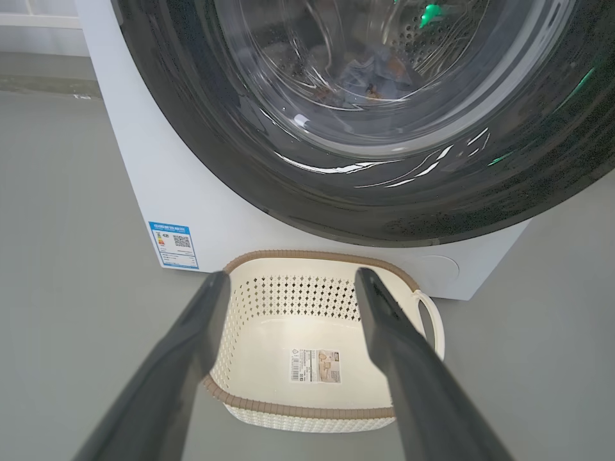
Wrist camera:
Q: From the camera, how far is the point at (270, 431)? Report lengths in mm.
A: ~410mm
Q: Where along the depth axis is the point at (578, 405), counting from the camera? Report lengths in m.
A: ~0.473m
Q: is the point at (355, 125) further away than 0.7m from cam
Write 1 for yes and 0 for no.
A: 0
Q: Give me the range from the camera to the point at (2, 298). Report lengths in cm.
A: ~49.8cm
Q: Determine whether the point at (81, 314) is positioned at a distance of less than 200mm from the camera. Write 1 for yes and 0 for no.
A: 0
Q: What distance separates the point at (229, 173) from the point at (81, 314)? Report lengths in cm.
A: ~36.1cm
